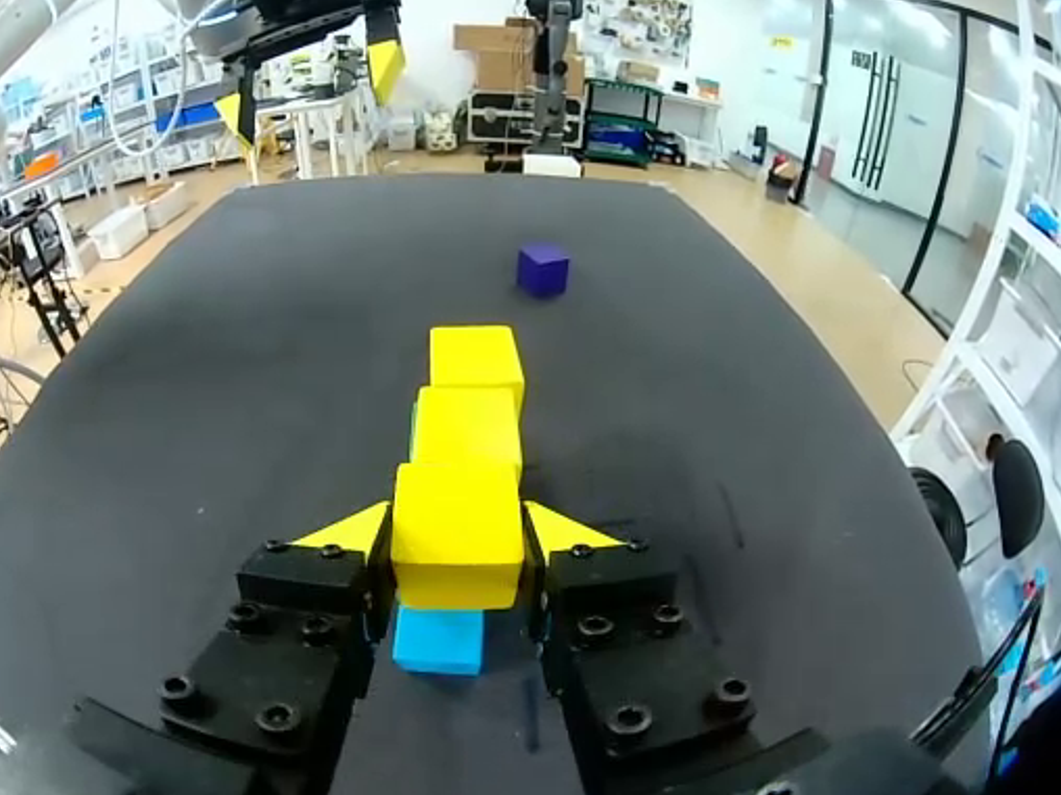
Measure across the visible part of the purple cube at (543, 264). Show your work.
Real size ≈ 4.2 cm
Endpoints: (540, 297), (545, 245)
Size in the image = √((545 - 540)² + (297 - 245)²) = 52 px
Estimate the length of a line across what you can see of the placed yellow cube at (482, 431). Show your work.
Real size ≈ 2.9 cm
Endpoints: (414, 423), (520, 436)
Size in the image = √((520 - 414)² + (436 - 423)²) = 107 px
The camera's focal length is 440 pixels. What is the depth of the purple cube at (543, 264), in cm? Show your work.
Depth = focal length · real size / size in the image = 440 · 4.2 / 52 = 35.5 cm
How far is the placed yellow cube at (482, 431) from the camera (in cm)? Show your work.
Depth = focal length · real size / size in the image = 440 · 2.9 / 107 = 11.9 cm
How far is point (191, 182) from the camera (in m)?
3.241
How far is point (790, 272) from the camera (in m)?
2.114
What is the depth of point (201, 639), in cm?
13.2
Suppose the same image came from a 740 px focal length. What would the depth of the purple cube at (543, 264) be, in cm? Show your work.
Depth = focal length · real size / size in the image = 740 · 4.2 / 52 = 59.8 cm
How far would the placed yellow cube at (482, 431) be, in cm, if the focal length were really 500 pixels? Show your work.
Depth = focal length · real size / size in the image = 500 · 2.9 / 107 = 13.6 cm
